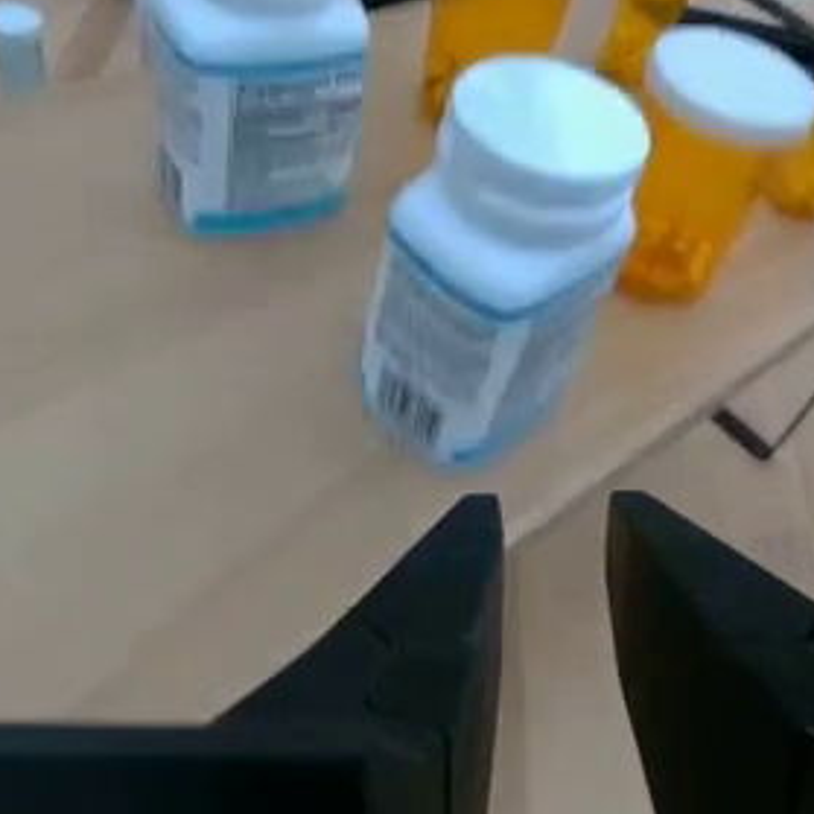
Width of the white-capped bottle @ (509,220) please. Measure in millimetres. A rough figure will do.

48 mm

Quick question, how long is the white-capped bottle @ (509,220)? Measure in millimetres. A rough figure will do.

89 mm

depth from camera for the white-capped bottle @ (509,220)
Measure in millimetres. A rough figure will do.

174 mm

